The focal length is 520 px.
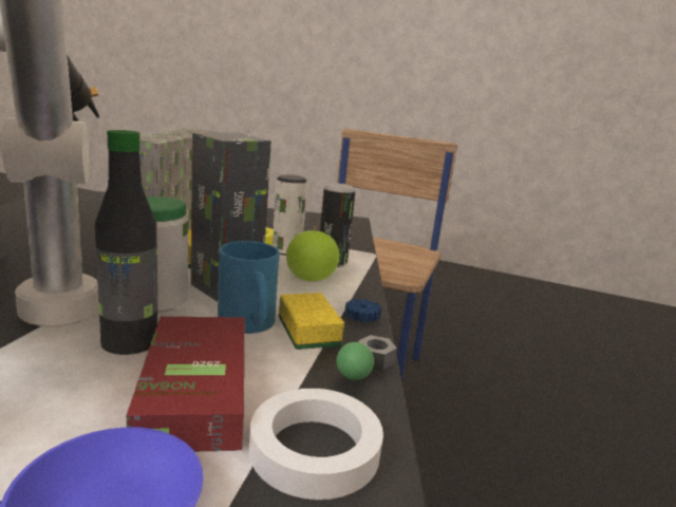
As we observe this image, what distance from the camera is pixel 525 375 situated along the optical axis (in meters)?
2.04

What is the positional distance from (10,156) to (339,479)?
0.45 m

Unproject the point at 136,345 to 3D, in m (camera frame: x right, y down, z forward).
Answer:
(-0.216, 0.099, 0.561)

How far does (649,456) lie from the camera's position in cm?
164.2

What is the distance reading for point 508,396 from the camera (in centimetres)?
188.9

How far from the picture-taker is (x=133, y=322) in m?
0.55

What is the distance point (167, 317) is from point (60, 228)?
15.8 cm

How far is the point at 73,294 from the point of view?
1.988ft

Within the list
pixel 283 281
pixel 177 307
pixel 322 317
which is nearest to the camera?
pixel 322 317

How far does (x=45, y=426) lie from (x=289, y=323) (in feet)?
0.89

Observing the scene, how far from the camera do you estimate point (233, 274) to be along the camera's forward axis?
0.61 meters

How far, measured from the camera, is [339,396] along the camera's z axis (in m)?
0.48

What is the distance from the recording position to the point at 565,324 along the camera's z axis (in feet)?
8.35

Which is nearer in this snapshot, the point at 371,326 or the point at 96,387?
the point at 96,387

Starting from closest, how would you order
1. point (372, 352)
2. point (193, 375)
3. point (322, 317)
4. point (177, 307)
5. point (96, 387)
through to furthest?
point (193, 375) → point (96, 387) → point (372, 352) → point (322, 317) → point (177, 307)

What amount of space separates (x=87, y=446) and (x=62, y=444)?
0.67 inches

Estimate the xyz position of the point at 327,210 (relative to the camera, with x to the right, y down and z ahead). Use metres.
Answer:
(-0.016, -0.070, 0.849)

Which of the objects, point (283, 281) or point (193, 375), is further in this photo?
point (283, 281)

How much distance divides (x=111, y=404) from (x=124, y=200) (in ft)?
0.64

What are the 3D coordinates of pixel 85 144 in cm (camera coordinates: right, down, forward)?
(-28.2, -12.2, 58.2)

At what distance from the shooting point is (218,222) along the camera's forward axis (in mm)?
671

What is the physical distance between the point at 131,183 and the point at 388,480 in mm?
365

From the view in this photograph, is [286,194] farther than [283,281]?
Yes
